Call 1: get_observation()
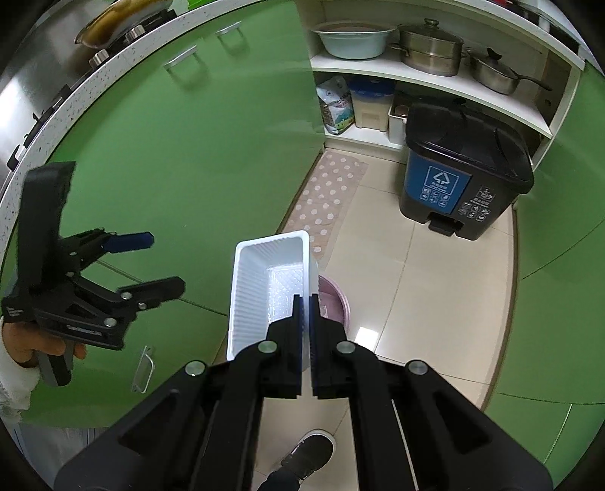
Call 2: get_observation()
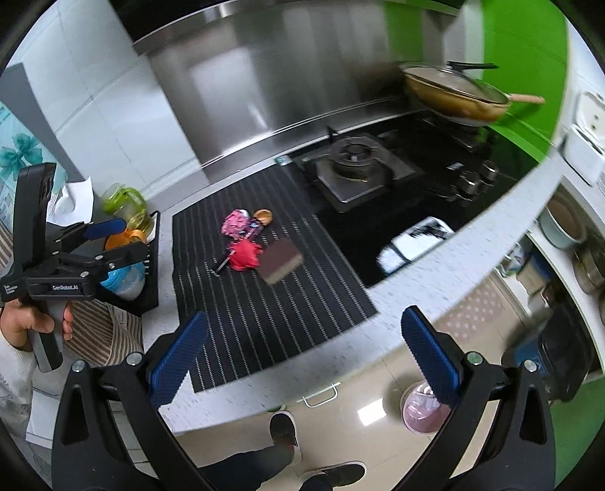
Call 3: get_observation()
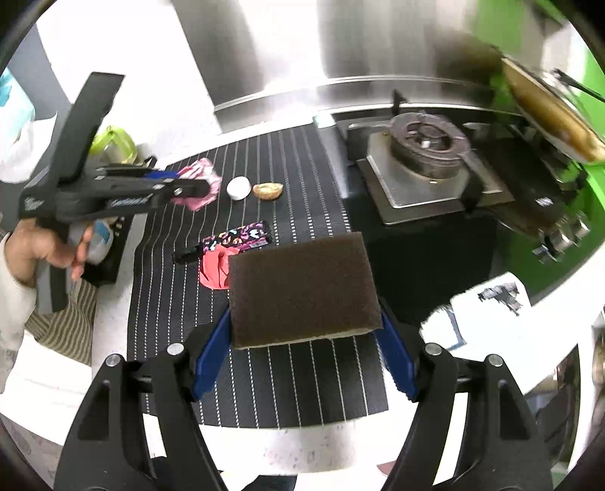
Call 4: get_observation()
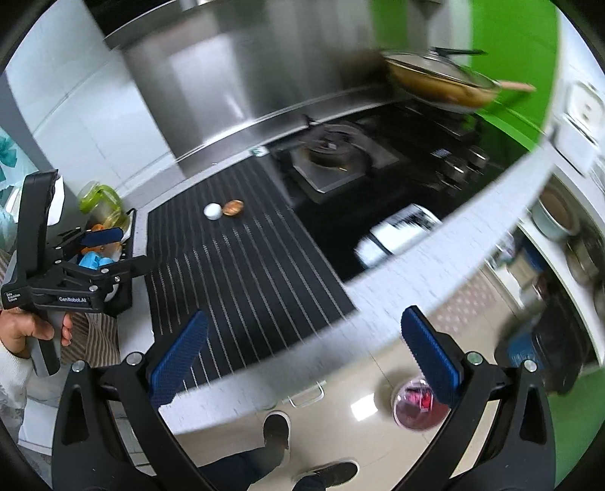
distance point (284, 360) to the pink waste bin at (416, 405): 77.5 centimeters
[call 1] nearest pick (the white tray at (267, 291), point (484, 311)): the white tray at (267, 291)
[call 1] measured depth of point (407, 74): 55.8 centimeters
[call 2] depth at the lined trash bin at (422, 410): 65.7 centimeters
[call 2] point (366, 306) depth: 31.3 centimeters
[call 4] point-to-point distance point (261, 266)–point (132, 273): 20.2 centimeters
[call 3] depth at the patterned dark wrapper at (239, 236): 24.6 centimeters
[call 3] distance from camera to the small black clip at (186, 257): 27.3 centimeters
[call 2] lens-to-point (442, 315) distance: 28.2 centimeters
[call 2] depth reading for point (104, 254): 13.4 centimeters
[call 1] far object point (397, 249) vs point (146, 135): point (397, 249)
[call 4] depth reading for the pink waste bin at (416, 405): 65.8 centimeters
